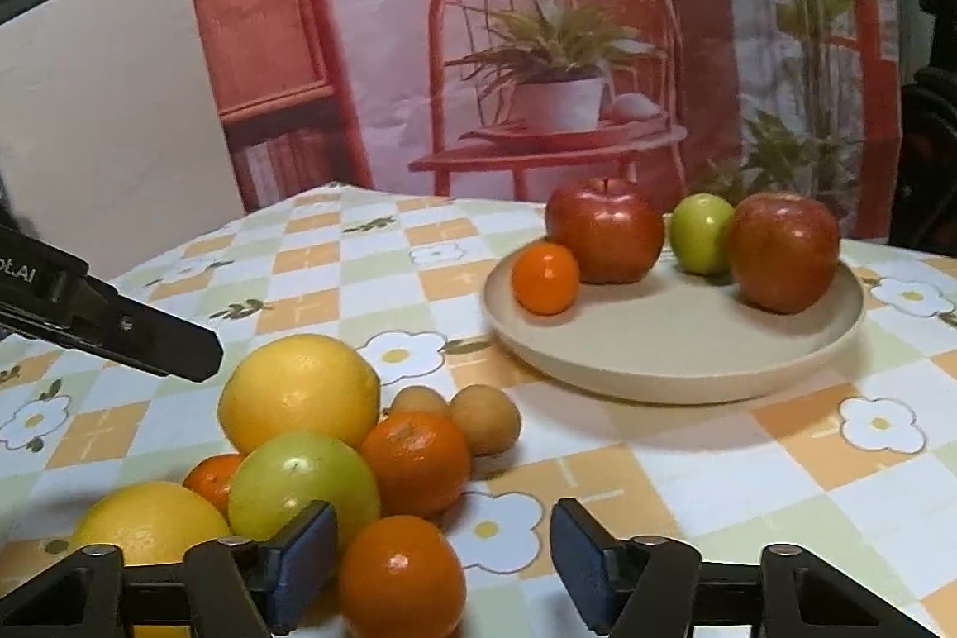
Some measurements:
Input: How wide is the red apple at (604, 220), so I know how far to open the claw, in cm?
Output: It's about 6.5 centimetres across.
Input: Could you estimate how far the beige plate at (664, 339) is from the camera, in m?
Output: Roughly 0.281 metres from the viewpoint.
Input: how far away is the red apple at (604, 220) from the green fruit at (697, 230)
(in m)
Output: I get 0.056 metres.
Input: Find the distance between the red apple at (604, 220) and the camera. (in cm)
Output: Its depth is about 31.0 centimetres.
